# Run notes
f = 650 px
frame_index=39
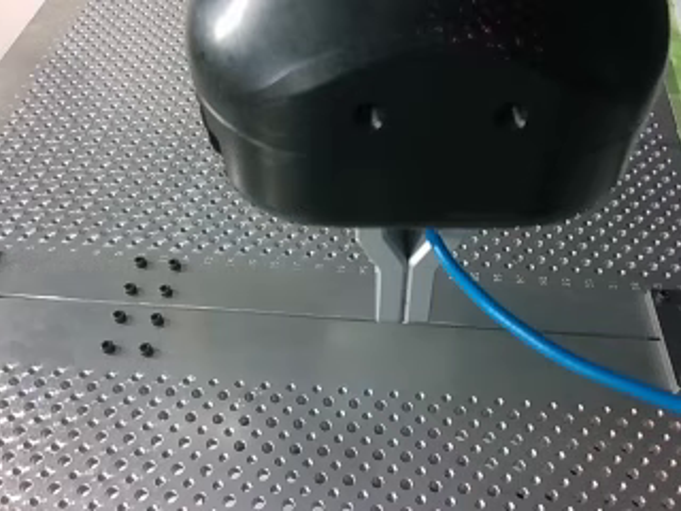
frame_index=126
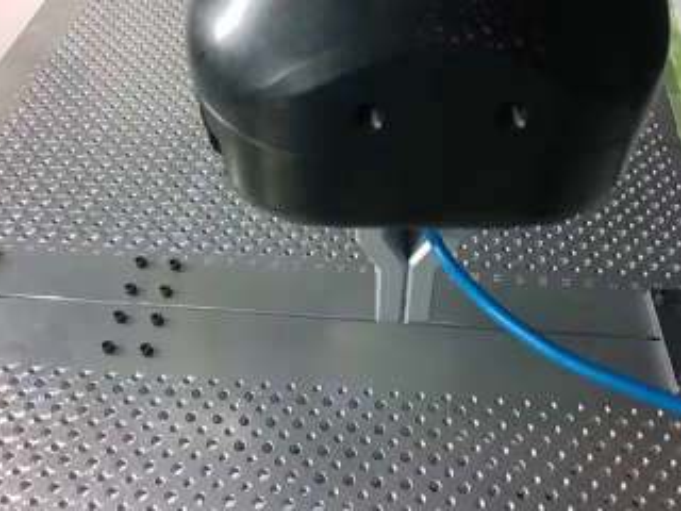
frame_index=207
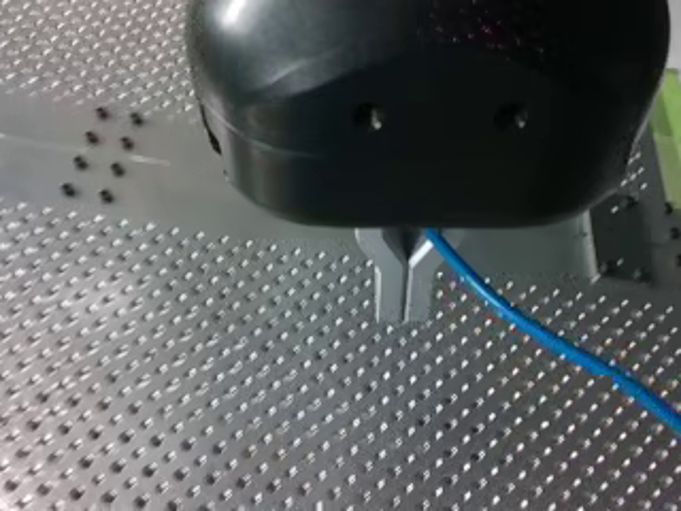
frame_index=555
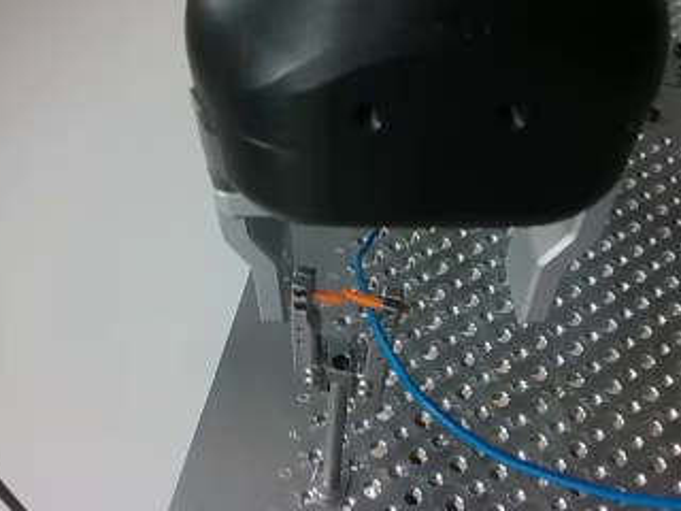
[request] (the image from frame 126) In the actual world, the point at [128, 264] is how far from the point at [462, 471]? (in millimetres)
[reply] Approx. 334 mm.
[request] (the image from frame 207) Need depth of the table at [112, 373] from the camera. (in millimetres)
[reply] Approx. 454 mm.
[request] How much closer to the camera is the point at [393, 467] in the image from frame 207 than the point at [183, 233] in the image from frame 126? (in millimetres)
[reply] 165 mm.
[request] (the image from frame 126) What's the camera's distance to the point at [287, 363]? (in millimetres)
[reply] Approx. 510 mm.
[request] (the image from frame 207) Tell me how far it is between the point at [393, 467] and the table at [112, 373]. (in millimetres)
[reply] Approx. 206 mm.
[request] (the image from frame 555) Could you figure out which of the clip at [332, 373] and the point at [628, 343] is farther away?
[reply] The point at [628, 343].
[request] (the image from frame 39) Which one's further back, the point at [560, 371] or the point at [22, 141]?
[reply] The point at [22, 141].
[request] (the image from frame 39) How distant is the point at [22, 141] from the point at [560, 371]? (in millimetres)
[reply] Approx. 579 mm.
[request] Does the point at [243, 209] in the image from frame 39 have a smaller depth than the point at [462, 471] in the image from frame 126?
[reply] No.
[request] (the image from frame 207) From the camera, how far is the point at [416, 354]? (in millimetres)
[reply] Approx. 492 mm.
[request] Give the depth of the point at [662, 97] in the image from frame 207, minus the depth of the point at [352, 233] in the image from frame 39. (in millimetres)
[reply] 98 mm.
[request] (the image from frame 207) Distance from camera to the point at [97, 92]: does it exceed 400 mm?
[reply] Yes.
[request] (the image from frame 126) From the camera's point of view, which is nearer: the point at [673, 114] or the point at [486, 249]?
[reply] The point at [486, 249].
